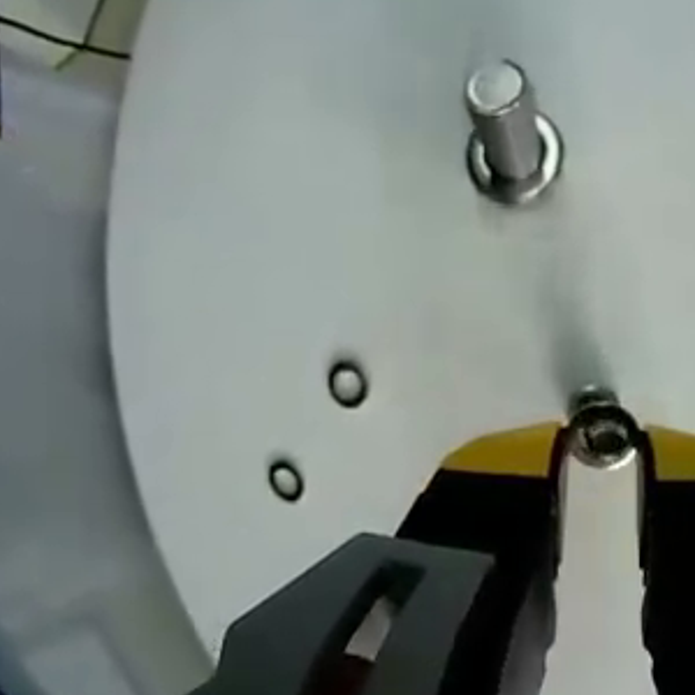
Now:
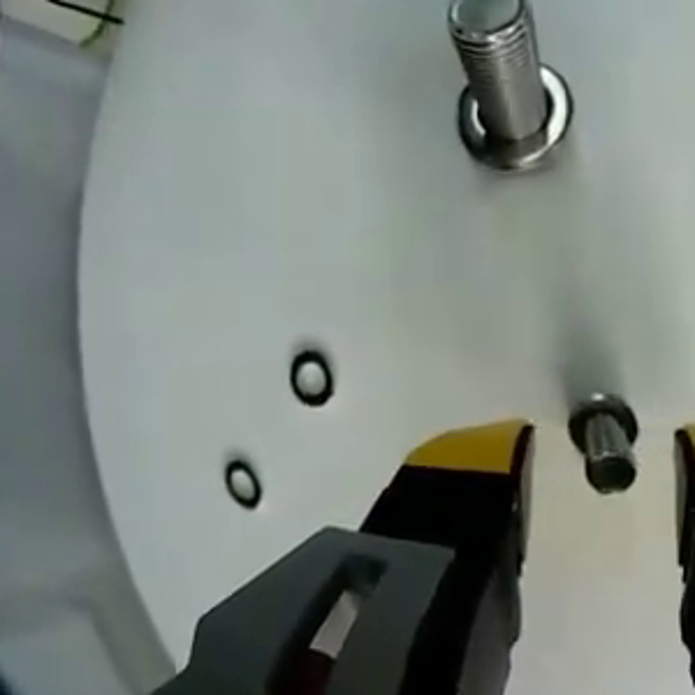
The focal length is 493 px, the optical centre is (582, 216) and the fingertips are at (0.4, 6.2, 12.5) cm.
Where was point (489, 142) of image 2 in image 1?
[494, 180]
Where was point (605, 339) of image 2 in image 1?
[599, 348]
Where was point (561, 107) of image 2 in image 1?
[554, 148]
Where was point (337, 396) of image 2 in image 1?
[371, 398]
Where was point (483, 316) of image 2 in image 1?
[495, 328]
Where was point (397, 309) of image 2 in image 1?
[420, 322]
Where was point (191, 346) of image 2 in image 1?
[228, 360]
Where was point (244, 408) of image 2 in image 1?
[282, 414]
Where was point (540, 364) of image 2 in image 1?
[546, 371]
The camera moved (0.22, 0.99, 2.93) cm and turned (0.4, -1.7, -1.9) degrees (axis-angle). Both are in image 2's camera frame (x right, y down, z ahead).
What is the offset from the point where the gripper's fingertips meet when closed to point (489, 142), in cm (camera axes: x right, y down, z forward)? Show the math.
In image 1: (494, 180)
Lens distortion: small
Without the rotation = (494, 180) rotated by (-0.4, 1.7, 1.9) degrees = (510, 181)
Disparity in y = 181 − 142 = 39 px
Pixels from centre = 181 − 216 = -35 px
Depth = (focal length × move down − pixels from centre × move ahead) / disparity = (493 × 0.99 − (-35) × 2.93) / 39 = (488.07 − (-102.55)) / 39 = 590.62 / 39 = 15.1 cm
Right of the camera = (x − centre x) × depth / focal length = (489 − 582) × 15.1 / 493 = -2.8 cm
Down from the camera = (y − centre y) × depth / focal length = (142 − 216) × 15.1 / 493 = -2.3 cm
From the fingertips = (right, down, depth) − fingertips = (-2.8, -2.3, 15.1) − (0.4, 6.2, 12.5) = (-3.2, -8.5, 2.6) cm
Between the fingers? no
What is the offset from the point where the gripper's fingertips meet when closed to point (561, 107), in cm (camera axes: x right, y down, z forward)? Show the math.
In image 1: (554, 148)
Lens distortion: small
Without the rotation = (554, 148) rotated by (-0.4, 1.7, 1.9) degrees = (571, 151)
Disparity in y = 151 − 107 = 44 px
Pixels from centre = 151 − 216 = -65 px
Depth = (focal length × move down − pixels from centre × move ahead) / disparity = (493 × 0.99 − (-65) × 2.93) / 44 = (488.07 − (-190.45)) / 44 = 678.52 / 44 = 15.4 cm
Right of the camera = (x − centre x) × depth / focal length = (561 − 582) × 15.4 / 493 = -0.7 cm
Down from the camera = (y − centre y) × depth / focal length = (107 − 216) × 15.4 / 493 = -3.4 cm
From the fingertips = (right, down, depth) − fingertips = (-0.7, -3.4, 15.4) − (0.4, 6.2, 12.5) = (-1.1, -9.6, 2.9) cm
Between the fingers? no
